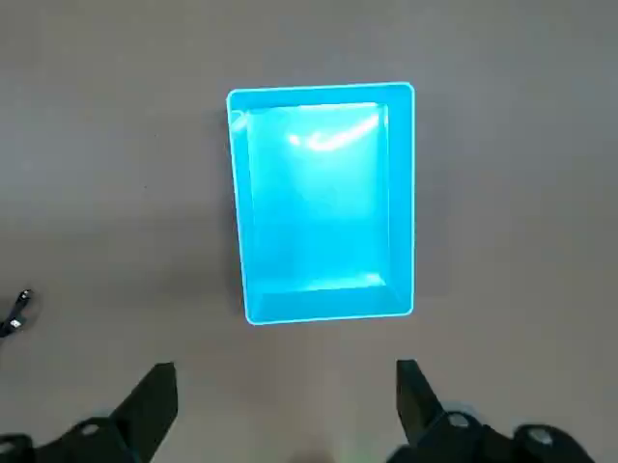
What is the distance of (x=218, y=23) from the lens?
0.544m

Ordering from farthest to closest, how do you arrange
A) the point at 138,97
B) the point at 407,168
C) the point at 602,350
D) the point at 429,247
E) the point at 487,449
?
the point at 602,350
the point at 429,247
the point at 138,97
the point at 407,168
the point at 487,449

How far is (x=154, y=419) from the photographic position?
0.119m

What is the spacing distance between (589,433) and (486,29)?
745 millimetres

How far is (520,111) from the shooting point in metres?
0.582

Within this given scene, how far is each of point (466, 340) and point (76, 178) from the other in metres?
0.700

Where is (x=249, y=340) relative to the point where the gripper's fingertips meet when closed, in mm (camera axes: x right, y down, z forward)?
(-96, 129, 486)

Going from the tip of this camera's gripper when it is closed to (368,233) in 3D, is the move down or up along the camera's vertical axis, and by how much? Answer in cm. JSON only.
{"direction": "up", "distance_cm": 5.3}

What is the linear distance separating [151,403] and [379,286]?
0.534 m

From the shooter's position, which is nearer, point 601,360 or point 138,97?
point 138,97

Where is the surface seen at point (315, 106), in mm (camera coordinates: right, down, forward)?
(8, -194, 572)

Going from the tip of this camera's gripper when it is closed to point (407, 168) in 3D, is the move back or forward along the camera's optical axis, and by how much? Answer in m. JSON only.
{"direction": "forward", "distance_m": 0.359}

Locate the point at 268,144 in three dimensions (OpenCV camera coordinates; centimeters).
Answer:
(-6.4, -13.8, 58.0)

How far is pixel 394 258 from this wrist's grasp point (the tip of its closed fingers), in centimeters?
46.0

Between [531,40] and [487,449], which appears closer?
[487,449]

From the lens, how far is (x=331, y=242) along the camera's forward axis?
61.4 cm

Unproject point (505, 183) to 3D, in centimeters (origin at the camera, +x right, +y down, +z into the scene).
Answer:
(31.7, -8.0, 60.3)

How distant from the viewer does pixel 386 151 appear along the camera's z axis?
0.588 meters

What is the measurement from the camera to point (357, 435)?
2.240 feet

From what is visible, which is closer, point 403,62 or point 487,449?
point 487,449

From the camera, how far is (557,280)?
0.638 m

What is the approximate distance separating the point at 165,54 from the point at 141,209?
0.781ft

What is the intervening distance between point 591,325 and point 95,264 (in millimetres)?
859

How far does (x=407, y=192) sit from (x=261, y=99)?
23.8 cm

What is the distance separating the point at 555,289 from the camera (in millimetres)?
642

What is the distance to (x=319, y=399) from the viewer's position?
2.189 feet

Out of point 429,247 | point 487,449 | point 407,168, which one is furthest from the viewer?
point 429,247
